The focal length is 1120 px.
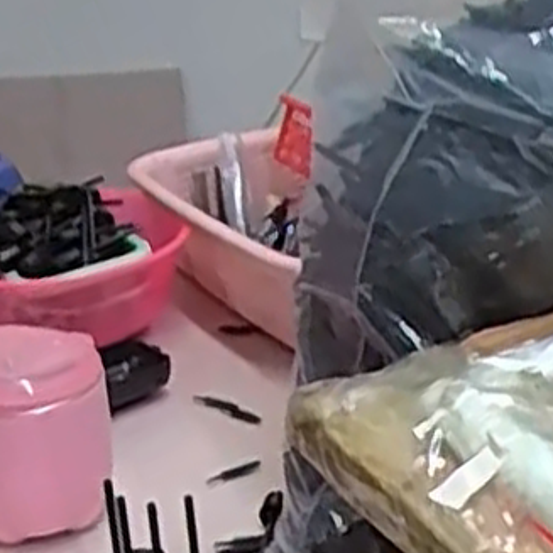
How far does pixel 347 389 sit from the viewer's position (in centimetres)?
42.2

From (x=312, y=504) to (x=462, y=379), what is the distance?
167mm

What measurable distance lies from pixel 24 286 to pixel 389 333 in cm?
31.5

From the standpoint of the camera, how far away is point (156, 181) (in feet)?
2.996

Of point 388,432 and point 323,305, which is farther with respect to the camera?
point 323,305

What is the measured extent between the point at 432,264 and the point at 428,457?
0.411ft

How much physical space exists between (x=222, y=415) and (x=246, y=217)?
253 millimetres

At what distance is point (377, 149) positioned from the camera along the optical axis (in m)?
0.502

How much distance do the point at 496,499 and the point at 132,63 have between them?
1593 millimetres

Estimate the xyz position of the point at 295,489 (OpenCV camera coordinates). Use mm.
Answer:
(9, 102, 536)

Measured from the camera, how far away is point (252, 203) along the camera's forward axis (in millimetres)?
922

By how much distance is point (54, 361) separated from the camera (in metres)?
0.584

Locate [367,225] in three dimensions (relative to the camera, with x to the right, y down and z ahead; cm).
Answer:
(3.9, -2.2, 48.4)

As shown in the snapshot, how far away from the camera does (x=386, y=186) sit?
19.08 inches

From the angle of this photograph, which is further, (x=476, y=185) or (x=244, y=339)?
(x=244, y=339)

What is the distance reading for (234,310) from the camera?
0.796 meters

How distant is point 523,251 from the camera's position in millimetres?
464

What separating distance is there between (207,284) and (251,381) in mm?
107

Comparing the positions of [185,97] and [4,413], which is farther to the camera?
[185,97]

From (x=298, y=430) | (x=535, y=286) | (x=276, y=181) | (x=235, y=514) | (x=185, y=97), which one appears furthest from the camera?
(x=185, y=97)

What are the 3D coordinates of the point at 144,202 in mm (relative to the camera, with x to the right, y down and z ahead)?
(-99, -56, 858)

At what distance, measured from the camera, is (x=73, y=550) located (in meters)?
0.585

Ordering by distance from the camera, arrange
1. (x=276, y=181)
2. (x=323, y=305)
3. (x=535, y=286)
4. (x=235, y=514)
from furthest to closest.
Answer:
1. (x=276, y=181)
2. (x=235, y=514)
3. (x=323, y=305)
4. (x=535, y=286)
